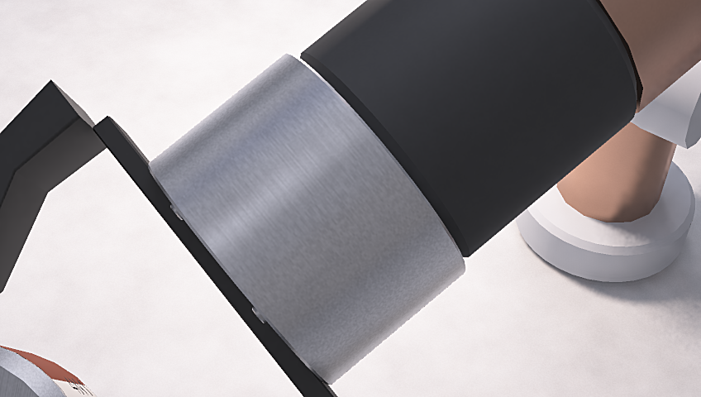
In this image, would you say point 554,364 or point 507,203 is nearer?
point 507,203

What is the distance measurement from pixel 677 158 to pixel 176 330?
0.394 metres

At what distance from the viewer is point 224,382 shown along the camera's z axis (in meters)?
0.631

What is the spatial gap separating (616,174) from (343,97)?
1.422ft

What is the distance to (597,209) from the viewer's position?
0.677 m

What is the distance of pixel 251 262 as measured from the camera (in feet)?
0.784

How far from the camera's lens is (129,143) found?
28.1 centimetres

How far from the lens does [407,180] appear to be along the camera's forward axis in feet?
0.797

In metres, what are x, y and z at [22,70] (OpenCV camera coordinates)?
(-0.268, -0.104, 0.840)

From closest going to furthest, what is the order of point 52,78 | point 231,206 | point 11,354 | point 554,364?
point 231,206, point 11,354, point 554,364, point 52,78

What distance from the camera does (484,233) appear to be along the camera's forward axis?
26.5 centimetres

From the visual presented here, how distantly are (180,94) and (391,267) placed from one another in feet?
1.968

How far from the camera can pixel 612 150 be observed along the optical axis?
639mm

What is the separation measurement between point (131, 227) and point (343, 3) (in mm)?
309

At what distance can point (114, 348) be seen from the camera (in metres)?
0.648

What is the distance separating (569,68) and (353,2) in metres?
0.678

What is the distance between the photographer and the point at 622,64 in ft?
0.839

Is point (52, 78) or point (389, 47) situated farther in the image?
point (52, 78)

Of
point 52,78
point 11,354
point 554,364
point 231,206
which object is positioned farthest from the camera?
point 52,78

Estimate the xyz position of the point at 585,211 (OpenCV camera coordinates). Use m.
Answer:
(0.156, 0.009, 0.682)

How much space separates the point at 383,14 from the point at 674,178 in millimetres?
502

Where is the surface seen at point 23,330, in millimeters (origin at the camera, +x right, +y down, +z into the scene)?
(-209, 84, 657)

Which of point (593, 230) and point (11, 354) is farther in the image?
point (593, 230)
